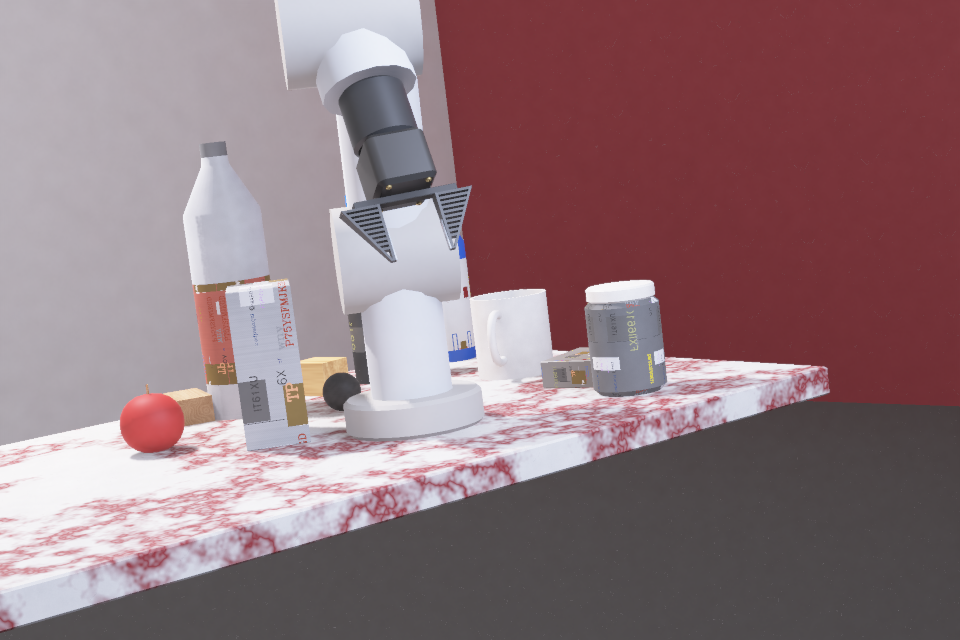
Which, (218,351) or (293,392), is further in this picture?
(218,351)

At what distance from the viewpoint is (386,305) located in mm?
1473

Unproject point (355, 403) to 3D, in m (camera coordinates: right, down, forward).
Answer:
(-0.123, 0.083, 1.496)

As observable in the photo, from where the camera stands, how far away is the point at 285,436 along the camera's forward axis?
150.4cm

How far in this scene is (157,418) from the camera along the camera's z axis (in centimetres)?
152.8

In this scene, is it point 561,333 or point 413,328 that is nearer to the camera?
point 413,328

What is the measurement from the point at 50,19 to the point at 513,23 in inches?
72.33

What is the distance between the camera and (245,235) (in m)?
1.69

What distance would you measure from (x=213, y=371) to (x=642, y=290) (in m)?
0.50

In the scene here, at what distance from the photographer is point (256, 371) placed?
149.4 cm

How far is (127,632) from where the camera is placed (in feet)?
11.50

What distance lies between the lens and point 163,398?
154.5 cm

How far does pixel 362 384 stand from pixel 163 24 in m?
3.69

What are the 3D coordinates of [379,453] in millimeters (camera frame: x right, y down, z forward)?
(-94, 124, 1410)

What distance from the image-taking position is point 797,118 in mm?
5136

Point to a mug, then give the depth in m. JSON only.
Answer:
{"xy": [511, 333], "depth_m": 1.750}

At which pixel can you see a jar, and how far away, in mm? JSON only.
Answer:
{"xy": [625, 338], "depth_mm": 1540}

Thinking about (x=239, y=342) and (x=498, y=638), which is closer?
(x=239, y=342)

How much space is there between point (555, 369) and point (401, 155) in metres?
0.49
